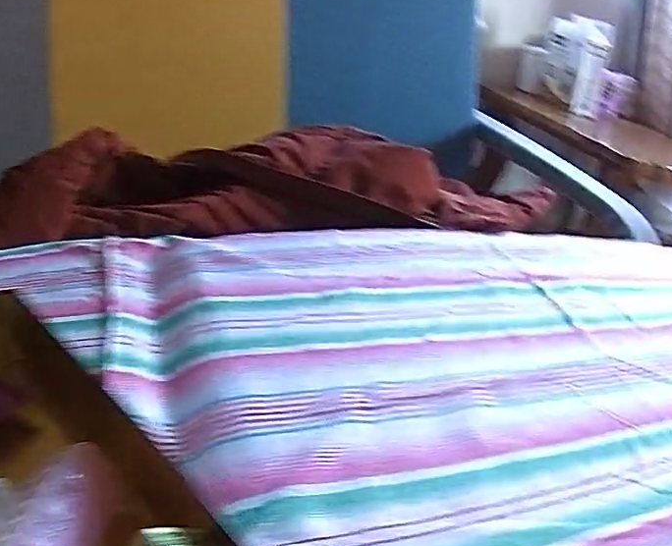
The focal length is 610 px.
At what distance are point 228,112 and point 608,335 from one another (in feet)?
2.38

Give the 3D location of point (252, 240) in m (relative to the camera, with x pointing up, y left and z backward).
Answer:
(0.029, 0.071, -0.518)

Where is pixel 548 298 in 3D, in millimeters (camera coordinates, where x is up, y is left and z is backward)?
(-14, -182, -502)

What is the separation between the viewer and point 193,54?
93.7 centimetres

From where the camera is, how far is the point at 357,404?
0.34 m

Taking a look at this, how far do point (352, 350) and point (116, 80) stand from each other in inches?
28.91

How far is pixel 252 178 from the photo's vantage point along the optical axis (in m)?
0.63

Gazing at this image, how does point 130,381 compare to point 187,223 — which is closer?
point 130,381

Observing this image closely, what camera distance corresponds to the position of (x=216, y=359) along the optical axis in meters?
0.36

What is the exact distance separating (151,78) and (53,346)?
75.8 centimetres

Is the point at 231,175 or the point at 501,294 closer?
the point at 501,294

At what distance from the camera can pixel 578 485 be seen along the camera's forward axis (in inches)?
12.02

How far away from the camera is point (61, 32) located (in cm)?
85.8

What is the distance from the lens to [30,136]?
2.908ft

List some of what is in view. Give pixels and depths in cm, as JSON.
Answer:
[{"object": "striped bedspread", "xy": [446, 386], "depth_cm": 36.8}, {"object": "dark red garment", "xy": [257, 179], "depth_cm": 62.9}, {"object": "open gold tin", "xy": [164, 489], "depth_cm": 22.0}]

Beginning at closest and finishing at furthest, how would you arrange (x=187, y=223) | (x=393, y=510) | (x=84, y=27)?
(x=393, y=510), (x=187, y=223), (x=84, y=27)

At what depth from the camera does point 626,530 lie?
278mm

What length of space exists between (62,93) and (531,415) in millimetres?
857
